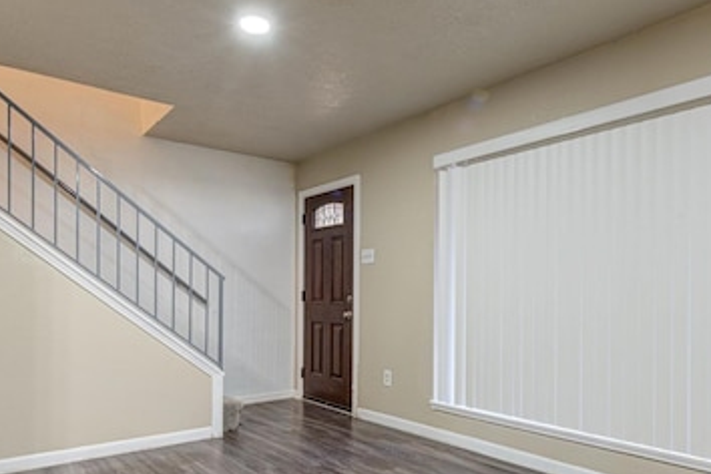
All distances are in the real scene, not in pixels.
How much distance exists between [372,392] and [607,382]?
2204 mm

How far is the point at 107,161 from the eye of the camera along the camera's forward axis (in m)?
4.94

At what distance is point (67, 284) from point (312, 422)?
2180mm

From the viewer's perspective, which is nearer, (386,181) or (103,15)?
(103,15)

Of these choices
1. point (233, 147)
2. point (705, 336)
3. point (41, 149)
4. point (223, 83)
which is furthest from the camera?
point (233, 147)

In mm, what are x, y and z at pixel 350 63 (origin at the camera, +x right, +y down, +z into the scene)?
(-19, -1058, 3541)

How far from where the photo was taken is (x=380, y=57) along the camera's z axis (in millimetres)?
3445

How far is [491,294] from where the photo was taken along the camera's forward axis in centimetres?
381

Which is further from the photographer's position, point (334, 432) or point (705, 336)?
point (334, 432)

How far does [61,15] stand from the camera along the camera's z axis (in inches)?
121

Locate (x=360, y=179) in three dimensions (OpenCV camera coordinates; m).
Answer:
(0.06, -0.50, 5.09)

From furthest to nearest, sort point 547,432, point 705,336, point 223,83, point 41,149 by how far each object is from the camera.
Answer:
1. point 41,149
2. point 223,83
3. point 547,432
4. point 705,336

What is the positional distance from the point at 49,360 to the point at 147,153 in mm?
2232

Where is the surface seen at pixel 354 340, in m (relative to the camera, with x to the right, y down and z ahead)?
(0.00, 0.96, 4.99)

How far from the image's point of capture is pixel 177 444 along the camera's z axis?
3.92 metres

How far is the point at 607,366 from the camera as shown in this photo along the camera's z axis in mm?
3027

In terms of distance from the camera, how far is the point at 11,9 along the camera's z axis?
9.91 ft

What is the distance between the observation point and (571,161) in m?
3.36

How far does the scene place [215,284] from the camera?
5436mm

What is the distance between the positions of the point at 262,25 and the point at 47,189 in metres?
2.65

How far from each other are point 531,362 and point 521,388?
19 centimetres

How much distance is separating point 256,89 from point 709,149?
112 inches
